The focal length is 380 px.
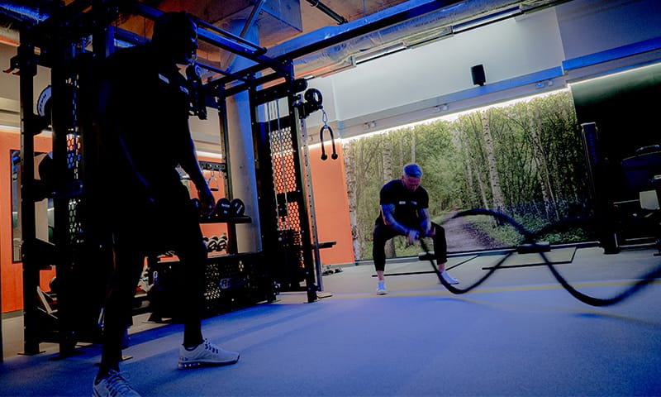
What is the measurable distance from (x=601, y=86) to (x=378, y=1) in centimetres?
372

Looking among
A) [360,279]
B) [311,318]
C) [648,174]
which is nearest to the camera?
[311,318]

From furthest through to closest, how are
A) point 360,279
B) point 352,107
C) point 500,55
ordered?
point 352,107 → point 500,55 → point 360,279

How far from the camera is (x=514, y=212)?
682 cm

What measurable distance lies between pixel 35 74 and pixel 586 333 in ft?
12.9

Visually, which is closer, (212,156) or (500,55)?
(500,55)

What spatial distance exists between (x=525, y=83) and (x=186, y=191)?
21.1 feet

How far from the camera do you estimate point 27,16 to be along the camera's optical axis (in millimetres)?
3625

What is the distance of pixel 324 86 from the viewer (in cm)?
819

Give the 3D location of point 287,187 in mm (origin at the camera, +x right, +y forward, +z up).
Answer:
(-484, 4250, 124)

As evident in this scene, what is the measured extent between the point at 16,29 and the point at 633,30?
786 centimetres

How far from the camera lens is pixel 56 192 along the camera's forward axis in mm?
2480

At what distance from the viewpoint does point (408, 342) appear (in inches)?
74.5

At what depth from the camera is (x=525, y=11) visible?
506cm

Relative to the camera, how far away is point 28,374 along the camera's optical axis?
2.05 m

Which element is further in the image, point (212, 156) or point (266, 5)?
point (212, 156)

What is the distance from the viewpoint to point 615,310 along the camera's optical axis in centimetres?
210

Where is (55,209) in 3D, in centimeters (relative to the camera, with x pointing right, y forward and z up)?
(-190, 263, -8)

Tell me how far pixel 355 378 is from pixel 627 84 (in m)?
6.50

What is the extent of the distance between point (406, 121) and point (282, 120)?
3839mm

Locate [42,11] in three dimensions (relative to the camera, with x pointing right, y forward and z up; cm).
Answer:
(-278, 367, 180)

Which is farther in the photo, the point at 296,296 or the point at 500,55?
the point at 500,55

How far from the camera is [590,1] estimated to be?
18.9 ft
